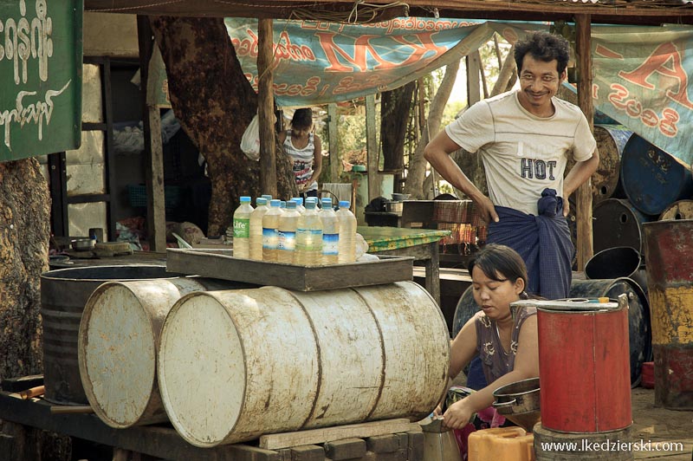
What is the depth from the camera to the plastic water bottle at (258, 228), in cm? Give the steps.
Edge pixels: (260, 197), (253, 259)
Actual span parallel to the image plane ≈ 27.0 cm
Span in the image = √((260 − 253)² + (259 − 197)²) = 62 px
Focal length ≈ 980 px
Distance from the camera = focal length × actual span ÷ span in the image = 980 × 27.0 ÷ 62 = 426.8 cm
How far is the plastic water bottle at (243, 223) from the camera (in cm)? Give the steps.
Edge pixels: (244, 196), (239, 258)
Actual span parallel to the image plane ≈ 27.2 cm
Span in the image = √((244 − 239)² + (258 − 196)²) = 62 px
Distance from the camera = focal length × actual span ÷ span in the image = 980 × 27.2 ÷ 62 = 429.9 cm
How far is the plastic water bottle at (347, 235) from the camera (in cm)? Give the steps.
Edge pixels: (346, 200), (348, 262)
Actual span parallel to the image plane ≈ 26.0 cm
Span in the image = √((348 − 346)² + (262 − 200)²) = 62 px
Distance from the camera = focal length × actual span ÷ span in the image = 980 × 26.0 ÷ 62 = 411.0 cm
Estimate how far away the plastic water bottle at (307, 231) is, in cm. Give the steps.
Edge pixels: (310, 197), (308, 265)
Actual span parallel to the image plane ≈ 27.8 cm
Span in the image = √((310 − 308)² + (265 − 197)²) = 68 px
Distance from the camera = focal length × actual span ÷ span in the image = 980 × 27.8 ÷ 68 = 400.6 cm
